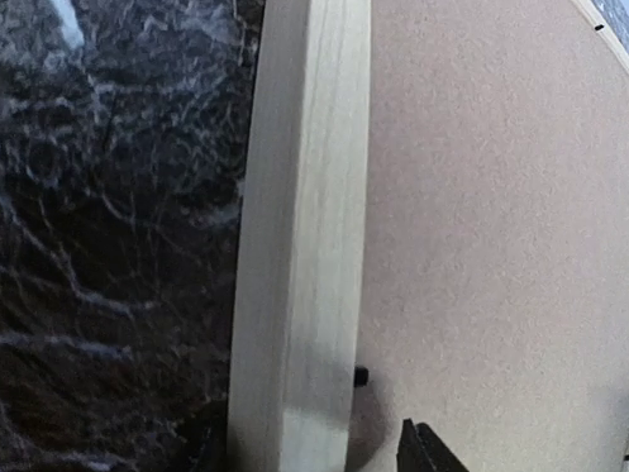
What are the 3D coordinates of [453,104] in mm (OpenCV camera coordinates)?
(46, -43, 133)

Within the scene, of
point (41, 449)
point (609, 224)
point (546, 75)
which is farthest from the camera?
point (609, 224)

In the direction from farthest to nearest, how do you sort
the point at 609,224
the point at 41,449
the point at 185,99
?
1. the point at 609,224
2. the point at 185,99
3. the point at 41,449

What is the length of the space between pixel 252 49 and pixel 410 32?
0.05 meters

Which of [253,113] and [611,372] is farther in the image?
[611,372]

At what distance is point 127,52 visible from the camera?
0.09 m

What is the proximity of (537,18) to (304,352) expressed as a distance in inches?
7.78

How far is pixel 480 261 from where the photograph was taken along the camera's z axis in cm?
13.7

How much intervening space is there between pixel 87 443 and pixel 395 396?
80mm

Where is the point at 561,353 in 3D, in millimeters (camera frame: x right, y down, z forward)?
(112, 54, 171)

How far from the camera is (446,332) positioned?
0.413 feet

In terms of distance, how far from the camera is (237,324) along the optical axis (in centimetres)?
9.9

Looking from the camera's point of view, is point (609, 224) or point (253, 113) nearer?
point (253, 113)

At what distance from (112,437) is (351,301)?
62 mm

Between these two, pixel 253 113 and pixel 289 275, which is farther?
pixel 253 113

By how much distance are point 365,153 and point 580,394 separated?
0.19 m

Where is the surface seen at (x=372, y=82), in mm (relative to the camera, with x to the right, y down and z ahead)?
(16, -42, 115)

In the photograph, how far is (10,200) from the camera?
0.07m

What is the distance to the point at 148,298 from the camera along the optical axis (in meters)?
0.09

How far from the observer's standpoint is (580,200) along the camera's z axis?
0.19m

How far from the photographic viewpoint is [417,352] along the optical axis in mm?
119

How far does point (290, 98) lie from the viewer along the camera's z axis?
0.09 meters

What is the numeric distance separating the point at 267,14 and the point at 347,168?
52mm
